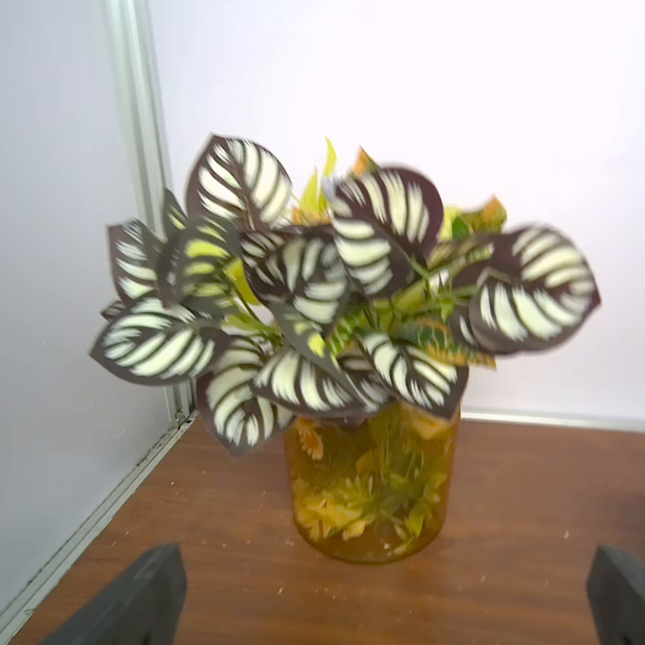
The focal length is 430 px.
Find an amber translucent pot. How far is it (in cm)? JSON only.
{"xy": [369, 472], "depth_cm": 31.8}
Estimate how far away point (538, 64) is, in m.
0.438
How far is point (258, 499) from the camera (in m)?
0.401
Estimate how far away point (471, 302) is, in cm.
21.7
